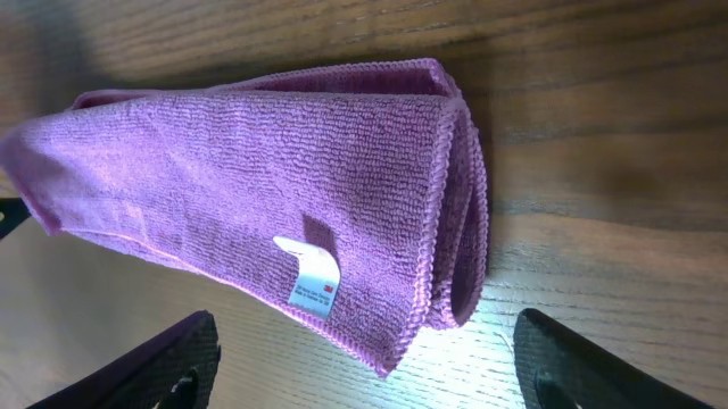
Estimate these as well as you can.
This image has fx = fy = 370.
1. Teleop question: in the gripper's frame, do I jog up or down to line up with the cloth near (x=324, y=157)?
Up
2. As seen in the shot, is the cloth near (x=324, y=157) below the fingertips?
No
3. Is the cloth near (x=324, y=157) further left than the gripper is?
Yes
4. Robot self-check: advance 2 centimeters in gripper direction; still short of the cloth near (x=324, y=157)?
Yes
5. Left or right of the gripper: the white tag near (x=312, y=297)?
Left
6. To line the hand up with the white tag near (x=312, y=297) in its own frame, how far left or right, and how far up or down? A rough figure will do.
2 centimeters to the left, 2 centimeters down
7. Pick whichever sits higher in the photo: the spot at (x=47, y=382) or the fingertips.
The fingertips
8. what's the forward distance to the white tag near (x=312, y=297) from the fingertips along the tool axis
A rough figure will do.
4 centimeters
